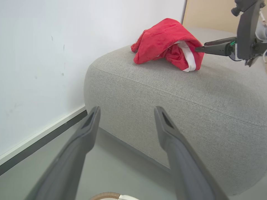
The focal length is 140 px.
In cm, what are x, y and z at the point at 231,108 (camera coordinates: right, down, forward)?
(20.3, 1.9, 28.0)

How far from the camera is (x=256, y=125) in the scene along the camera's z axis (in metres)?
0.26

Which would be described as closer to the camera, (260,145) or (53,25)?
(260,145)

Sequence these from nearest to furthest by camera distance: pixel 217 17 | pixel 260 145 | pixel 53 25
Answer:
pixel 260 145, pixel 53 25, pixel 217 17

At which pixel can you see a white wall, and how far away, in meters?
[4,56], 0.331 meters

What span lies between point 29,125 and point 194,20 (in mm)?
1423

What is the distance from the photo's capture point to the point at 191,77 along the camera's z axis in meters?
0.34

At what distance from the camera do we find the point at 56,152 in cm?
49.7

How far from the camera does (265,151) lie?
10.12 inches

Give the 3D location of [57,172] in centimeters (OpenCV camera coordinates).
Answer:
(-3.5, 3.3, 5.8)

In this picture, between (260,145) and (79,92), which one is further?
(79,92)

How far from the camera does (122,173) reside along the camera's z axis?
0.46 metres

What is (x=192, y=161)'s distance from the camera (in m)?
0.07

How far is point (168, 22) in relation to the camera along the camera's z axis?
1.074 ft

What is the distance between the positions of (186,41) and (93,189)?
51.1 cm

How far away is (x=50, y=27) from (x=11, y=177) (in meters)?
0.52

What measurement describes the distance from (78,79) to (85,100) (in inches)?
6.15

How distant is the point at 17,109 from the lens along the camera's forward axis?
1.306 feet
